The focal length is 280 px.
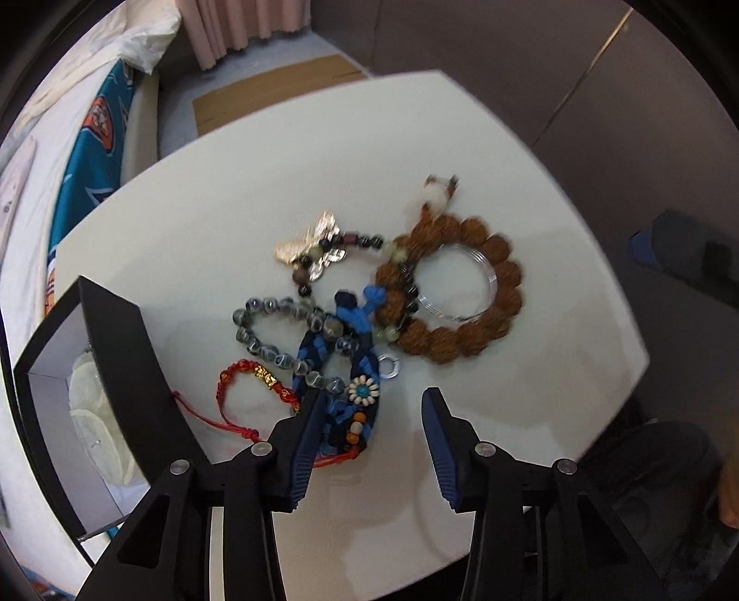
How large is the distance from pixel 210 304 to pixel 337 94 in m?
0.210

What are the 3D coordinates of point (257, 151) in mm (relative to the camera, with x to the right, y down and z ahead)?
(-85, -127, 173)

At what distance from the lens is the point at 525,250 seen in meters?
0.174

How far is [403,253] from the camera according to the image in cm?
14.4

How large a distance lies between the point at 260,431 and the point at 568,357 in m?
0.198

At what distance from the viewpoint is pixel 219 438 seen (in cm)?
13.1

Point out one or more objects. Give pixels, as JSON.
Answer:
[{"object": "blue braided bracelet", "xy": [355, 370]}, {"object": "dark wall", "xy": [554, 59]}, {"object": "open black box", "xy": [116, 360]}, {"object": "brown bead bracelet", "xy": [462, 295]}, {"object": "grey bead bracelet", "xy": [263, 324]}, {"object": "red cord bracelet", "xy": [248, 376]}]

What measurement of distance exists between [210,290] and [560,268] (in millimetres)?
237

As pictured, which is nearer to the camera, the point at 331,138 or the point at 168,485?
the point at 168,485

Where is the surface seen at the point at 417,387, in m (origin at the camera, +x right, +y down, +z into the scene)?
(0.025, 0.036, 0.148)

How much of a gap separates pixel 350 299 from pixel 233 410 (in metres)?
0.087

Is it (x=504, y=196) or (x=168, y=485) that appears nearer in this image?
(x=168, y=485)

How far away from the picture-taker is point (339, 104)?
0.191 m

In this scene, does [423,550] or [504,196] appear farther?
[504,196]

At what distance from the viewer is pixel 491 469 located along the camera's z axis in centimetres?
6.6

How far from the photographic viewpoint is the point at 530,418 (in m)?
0.148

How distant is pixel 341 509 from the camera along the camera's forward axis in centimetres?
12.9

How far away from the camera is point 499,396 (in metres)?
0.151
